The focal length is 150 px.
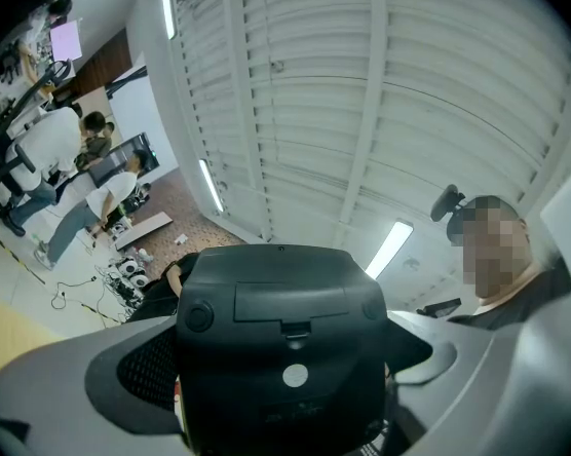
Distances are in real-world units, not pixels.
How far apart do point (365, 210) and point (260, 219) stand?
202.9 cm

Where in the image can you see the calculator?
[282, 350]

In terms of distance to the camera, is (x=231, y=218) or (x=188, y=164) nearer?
(x=188, y=164)

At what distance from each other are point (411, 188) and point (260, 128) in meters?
2.097

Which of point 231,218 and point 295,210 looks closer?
point 295,210

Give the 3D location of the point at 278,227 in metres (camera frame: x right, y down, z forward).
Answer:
(-0.143, -0.012, 3.329)

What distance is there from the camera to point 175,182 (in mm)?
6231

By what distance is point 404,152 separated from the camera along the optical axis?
125.7cm

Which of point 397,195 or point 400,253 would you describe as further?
point 400,253

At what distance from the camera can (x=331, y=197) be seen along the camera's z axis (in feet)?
7.013

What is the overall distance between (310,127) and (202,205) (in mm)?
3781

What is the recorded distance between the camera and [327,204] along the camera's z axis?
225.6 centimetres

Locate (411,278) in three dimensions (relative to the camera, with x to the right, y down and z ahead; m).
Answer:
(2.029, 0.785, 2.007)

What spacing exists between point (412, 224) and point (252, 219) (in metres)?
3.218

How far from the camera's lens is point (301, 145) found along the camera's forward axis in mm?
1889

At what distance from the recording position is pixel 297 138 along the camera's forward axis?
6.096ft

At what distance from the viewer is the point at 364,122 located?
1.165 meters

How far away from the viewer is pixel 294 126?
5.831 feet
